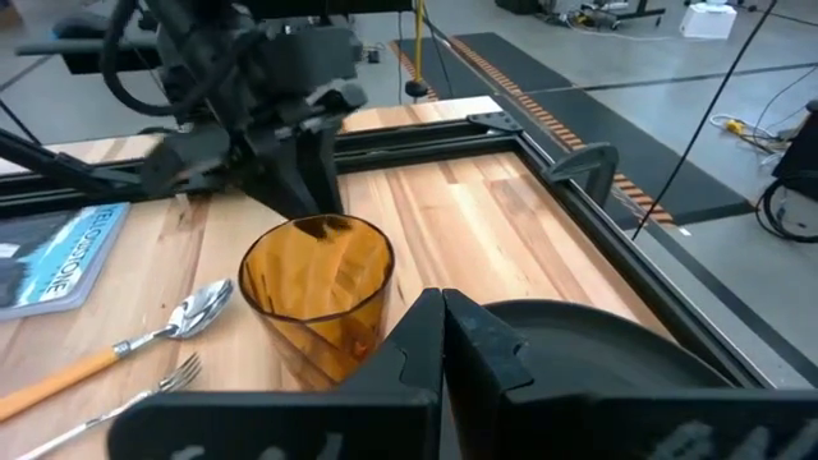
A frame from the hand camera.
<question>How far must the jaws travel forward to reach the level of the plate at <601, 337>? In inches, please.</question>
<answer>Roughly 6.5 inches.</answer>
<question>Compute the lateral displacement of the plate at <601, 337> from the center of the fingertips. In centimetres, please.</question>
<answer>13.6 centimetres to the right.</answer>
